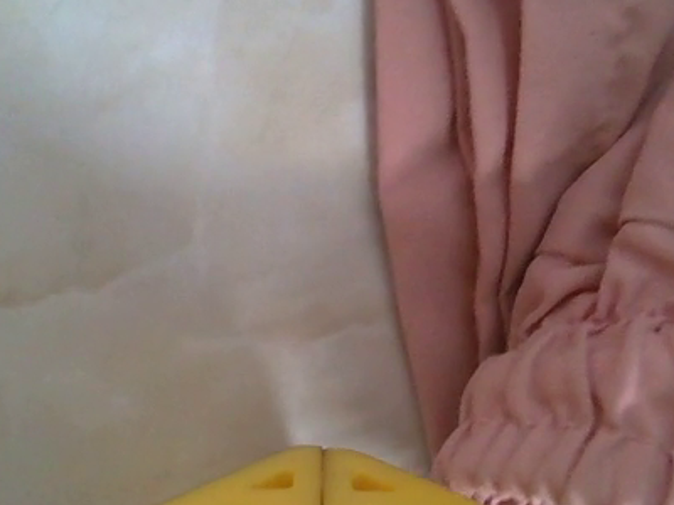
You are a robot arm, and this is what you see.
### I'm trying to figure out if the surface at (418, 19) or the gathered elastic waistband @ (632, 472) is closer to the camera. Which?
gathered elastic waistband @ (632, 472)

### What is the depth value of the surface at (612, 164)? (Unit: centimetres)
9.7

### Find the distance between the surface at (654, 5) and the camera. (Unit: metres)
0.093

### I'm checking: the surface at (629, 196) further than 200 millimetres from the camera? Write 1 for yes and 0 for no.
0

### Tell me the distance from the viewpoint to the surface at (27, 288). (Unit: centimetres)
7.9

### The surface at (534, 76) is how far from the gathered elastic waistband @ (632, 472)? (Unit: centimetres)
5.4

